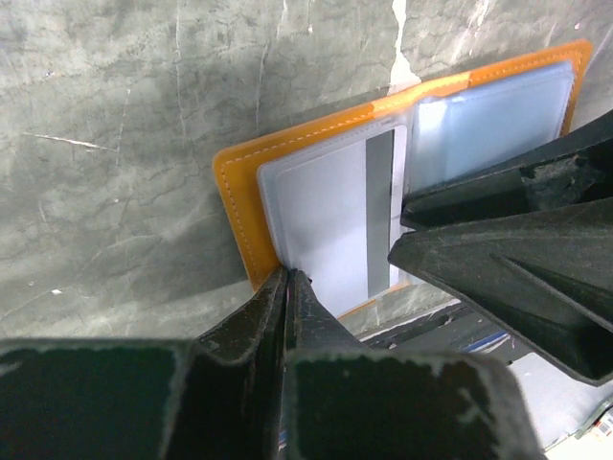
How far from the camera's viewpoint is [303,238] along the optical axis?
0.142 m

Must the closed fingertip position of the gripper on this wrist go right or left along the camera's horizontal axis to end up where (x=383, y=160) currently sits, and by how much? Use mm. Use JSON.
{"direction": "right", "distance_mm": 28}

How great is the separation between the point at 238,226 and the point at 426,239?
66 mm

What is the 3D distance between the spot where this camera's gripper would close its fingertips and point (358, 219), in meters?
0.031

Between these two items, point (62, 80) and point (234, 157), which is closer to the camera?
point (62, 80)

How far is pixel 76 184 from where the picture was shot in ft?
0.348

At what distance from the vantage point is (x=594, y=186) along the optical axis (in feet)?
0.427

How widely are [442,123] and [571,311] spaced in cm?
8.1

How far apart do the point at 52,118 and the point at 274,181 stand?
0.063 meters

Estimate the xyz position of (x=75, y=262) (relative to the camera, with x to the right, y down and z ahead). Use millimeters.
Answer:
(-73, 9, 118)

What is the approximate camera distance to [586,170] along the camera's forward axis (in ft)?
0.420

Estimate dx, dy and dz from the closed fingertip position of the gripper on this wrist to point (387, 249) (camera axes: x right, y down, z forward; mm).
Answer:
(36, -11, 21)

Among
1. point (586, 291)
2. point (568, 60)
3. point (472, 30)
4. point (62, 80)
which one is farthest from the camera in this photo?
point (568, 60)

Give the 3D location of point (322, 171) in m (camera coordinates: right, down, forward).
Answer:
(0.006, -0.021, 0.130)

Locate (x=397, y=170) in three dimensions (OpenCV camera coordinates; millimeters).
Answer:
(36, -24, 146)

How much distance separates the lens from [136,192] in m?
0.115

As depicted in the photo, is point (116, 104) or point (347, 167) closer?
point (116, 104)

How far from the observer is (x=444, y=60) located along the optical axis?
138 millimetres

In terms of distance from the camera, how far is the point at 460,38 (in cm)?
13.5

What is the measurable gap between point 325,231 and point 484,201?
6.4 cm

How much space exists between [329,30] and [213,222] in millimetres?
73

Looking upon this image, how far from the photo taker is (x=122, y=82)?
3.86 inches

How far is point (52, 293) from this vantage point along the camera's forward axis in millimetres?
120

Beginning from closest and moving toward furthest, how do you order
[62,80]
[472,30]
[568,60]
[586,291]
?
[62,80]
[586,291]
[472,30]
[568,60]

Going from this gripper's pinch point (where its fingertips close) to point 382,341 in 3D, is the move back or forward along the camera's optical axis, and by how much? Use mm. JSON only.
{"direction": "forward", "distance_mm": 73}

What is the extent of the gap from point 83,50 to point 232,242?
0.074m
